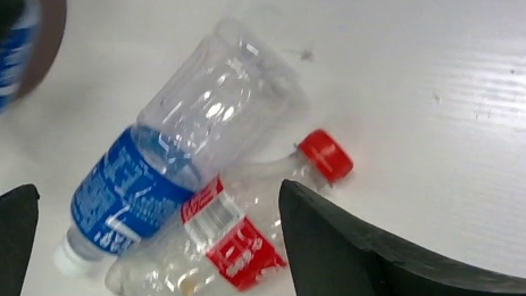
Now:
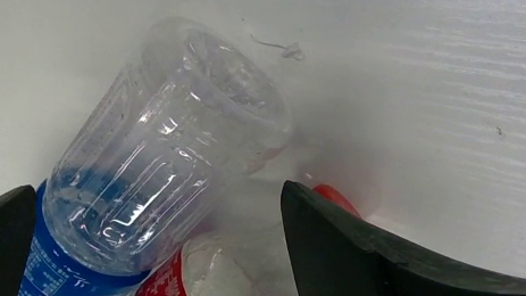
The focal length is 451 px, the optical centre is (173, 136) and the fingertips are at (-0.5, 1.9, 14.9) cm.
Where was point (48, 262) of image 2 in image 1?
[130, 161]
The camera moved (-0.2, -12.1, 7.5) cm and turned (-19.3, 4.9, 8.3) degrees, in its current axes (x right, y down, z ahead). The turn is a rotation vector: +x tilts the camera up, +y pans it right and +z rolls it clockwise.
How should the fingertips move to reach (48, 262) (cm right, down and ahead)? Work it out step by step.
Match in image 1: (130, 161)
Lens distortion: small
Corrected for the turn = (130, 161) rotated by (19.3, -4.9, -8.3) degrees = (81, 15)
Disparity in y = 15 − 262 = -247 px
Pixels from centre = 15 − 136 = -121 px
Depth = (focal length × move down − pixels from centre × move ahead) ÷ disparity = (451 × (-12.1) − (-121) × 7.5) ÷ (-247) = (-5457.1 − (-907.5)) ÷ (-247) = -4549.6 ÷ (-247) = 18.4 cm
Right of the camera = (x − centre x) × depth ÷ focal length = (48 − 173) × 18.4 ÷ 451 = -5.1 cm
Down from the camera = (y − centre y) × depth ÷ focal length = (262 − 136) × 18.4 ÷ 451 = 5.1 cm
From the fingertips = (right, down, depth) − fingertips = (-5.1, 5.1, 18.4) − (-0.5, 1.9, 14.9) = (-4.6, 3.2, 3.5) cm
Between the fingers? no
